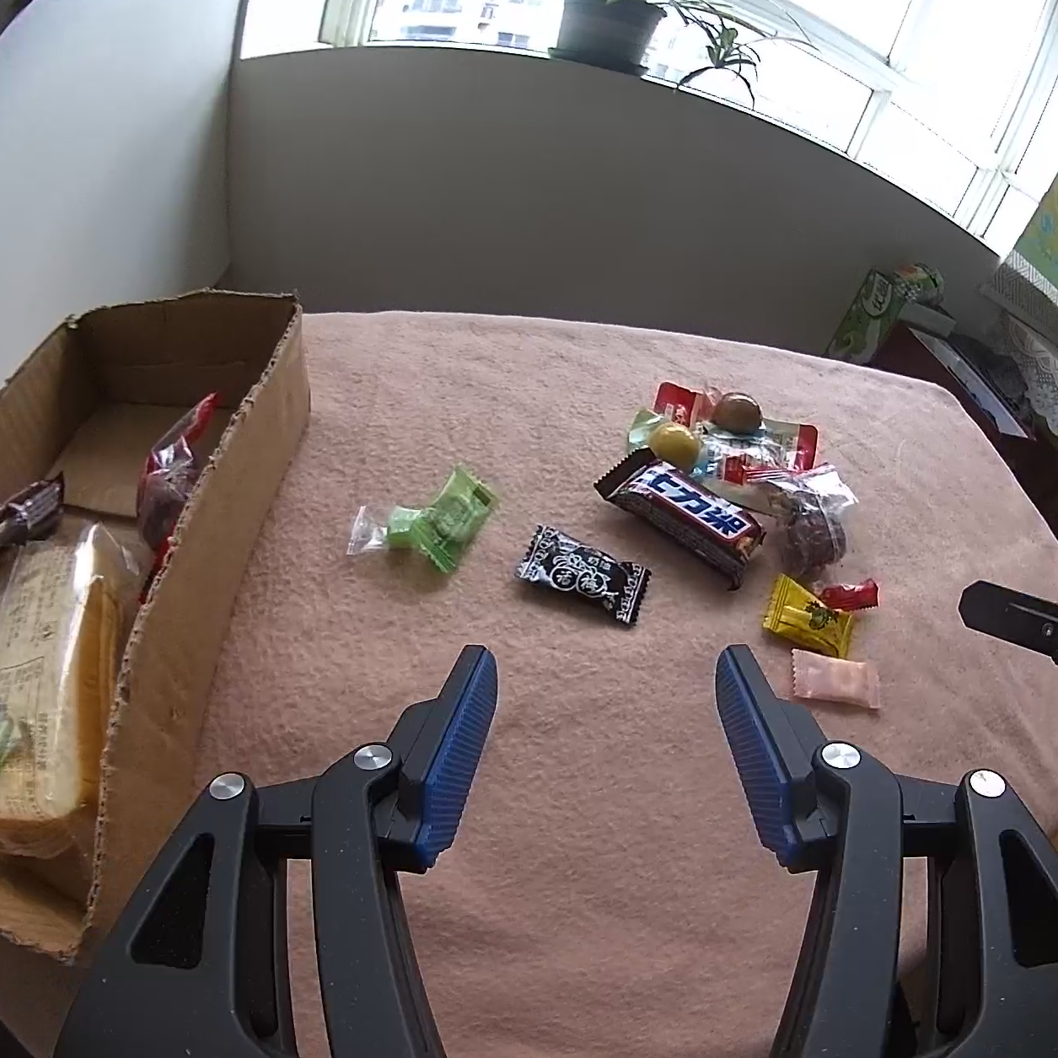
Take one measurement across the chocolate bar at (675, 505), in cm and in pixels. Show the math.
Real size ≈ 7.5 cm
Edges: (617, 464), (749, 558)
Size in pixels = sqrt((749 - 617)^2 + (558 - 464)^2) = 162 px
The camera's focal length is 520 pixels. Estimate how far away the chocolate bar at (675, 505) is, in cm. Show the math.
Depth = focal length * real size / size in pixels = 520 * 7.5 / 162 = 24.1 cm
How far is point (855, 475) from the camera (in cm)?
31.8
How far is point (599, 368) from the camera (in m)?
0.315
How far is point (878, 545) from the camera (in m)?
0.279
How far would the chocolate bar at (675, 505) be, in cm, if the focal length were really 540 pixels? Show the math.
Depth = focal length * real size / size in pixels = 540 * 7.5 / 162 = 25.0 cm
